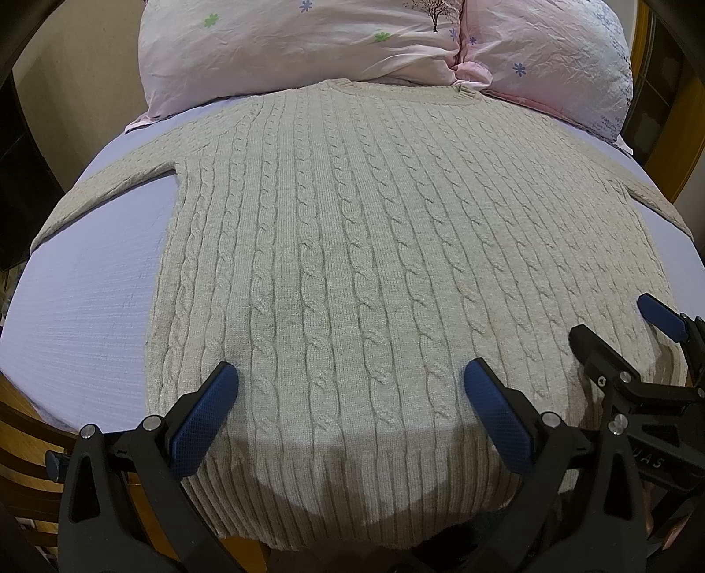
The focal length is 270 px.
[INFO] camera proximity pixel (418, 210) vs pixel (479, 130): Pixel (418, 210)
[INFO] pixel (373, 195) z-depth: 0.168 meters
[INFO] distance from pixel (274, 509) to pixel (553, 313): 0.172 meters
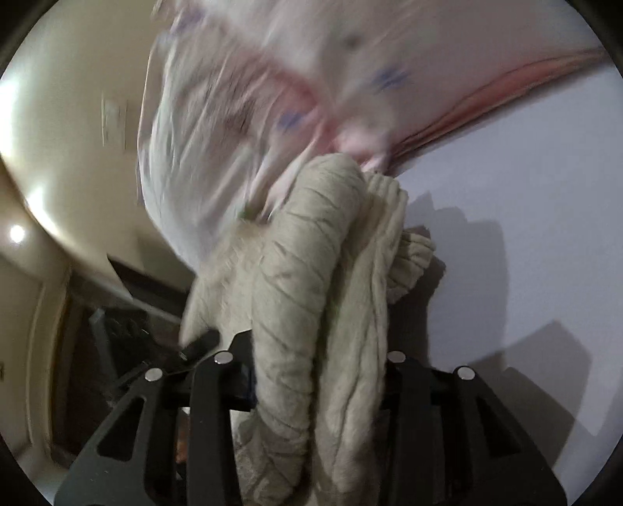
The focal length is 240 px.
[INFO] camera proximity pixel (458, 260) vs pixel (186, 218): Pixel (458, 260)
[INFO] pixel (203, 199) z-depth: 0.307 meters
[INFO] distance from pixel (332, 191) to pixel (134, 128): 0.582 meters
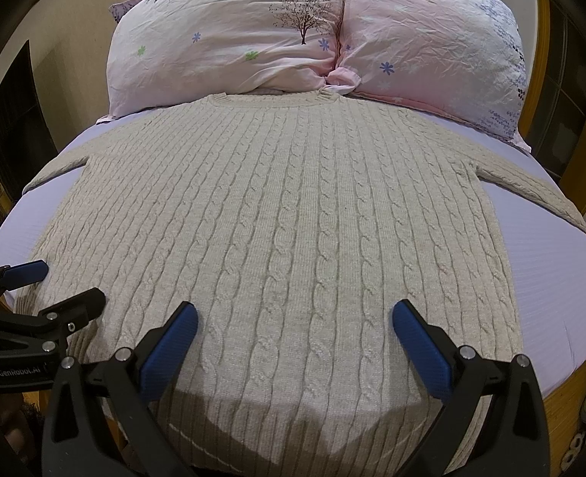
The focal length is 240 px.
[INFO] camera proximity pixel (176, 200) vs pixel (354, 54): Pixel (176, 200)
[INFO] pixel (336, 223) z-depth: 0.162 meters
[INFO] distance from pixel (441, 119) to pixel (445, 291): 0.376 meters
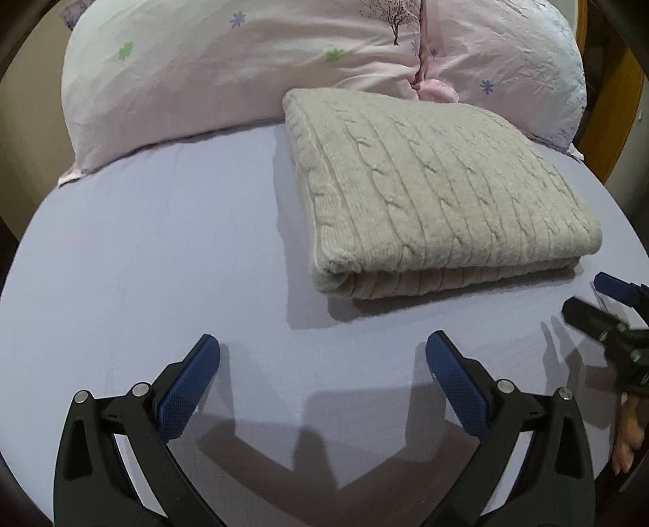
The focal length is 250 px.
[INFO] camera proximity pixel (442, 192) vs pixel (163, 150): Pixel (442, 192)
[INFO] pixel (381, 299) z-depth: 0.123 meters
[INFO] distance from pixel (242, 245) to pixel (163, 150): 0.202 meters
